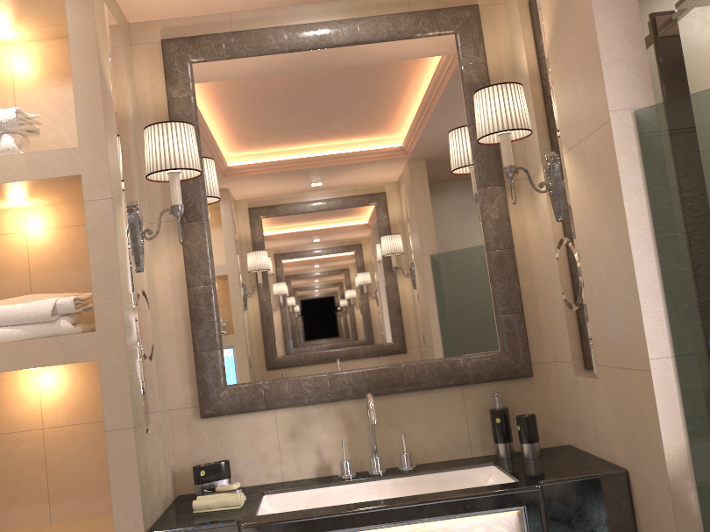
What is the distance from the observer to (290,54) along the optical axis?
107 inches

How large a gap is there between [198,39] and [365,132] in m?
0.66

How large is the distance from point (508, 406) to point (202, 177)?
4.28 ft

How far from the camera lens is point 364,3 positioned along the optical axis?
277 centimetres

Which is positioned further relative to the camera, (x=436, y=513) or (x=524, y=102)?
(x=524, y=102)

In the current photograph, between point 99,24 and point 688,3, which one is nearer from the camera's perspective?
point 99,24

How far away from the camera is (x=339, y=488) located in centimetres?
248

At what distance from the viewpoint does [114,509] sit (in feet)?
6.85

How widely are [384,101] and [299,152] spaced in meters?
0.35

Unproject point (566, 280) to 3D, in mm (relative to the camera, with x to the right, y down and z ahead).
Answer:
(667, 44, 2475)

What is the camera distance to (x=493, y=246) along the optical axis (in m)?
2.67

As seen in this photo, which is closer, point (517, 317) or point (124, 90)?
point (124, 90)

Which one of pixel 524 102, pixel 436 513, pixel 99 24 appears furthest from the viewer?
pixel 524 102

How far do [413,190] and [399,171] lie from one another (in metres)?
0.08

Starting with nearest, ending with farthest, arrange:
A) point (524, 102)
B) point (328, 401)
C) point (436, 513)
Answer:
point (436, 513), point (524, 102), point (328, 401)

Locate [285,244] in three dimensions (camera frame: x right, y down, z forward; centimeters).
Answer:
(-24, -7, 265)

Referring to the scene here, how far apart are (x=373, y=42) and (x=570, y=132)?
0.81 meters

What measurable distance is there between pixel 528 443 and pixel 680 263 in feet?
7.44

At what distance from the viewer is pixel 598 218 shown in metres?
2.16

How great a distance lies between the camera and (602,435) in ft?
7.69

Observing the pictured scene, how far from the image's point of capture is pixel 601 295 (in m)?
2.21

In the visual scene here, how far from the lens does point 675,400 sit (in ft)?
6.38

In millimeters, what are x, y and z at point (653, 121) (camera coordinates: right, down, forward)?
(1726, -838, 4546)
